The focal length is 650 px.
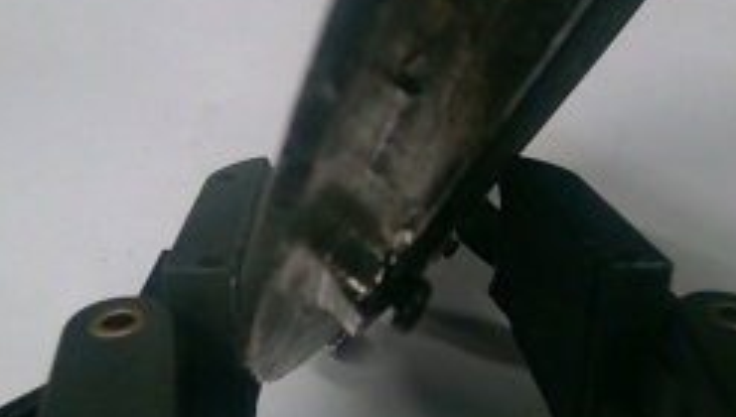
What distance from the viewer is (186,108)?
209 millimetres

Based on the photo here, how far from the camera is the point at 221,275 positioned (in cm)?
7.2

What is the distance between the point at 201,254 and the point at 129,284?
10.1 centimetres

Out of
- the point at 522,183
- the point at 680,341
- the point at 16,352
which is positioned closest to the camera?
the point at 680,341

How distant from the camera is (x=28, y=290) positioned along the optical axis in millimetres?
166

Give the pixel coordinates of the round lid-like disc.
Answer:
(478, 37)

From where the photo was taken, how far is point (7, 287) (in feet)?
0.55

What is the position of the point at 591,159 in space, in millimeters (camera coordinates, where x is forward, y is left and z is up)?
(177, -60, 13)

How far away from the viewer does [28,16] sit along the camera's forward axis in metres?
0.26

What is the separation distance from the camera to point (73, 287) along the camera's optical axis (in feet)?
0.54

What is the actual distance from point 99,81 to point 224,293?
7.10 inches

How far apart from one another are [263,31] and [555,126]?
0.368 feet

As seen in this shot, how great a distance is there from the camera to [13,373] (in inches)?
5.93

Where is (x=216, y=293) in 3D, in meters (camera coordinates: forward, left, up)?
(0.072, 0.017, -0.009)

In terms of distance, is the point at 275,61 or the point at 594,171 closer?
the point at 594,171

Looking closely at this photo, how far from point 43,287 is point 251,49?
10.8 centimetres

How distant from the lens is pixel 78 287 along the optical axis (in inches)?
6.51

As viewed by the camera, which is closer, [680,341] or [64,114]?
[680,341]
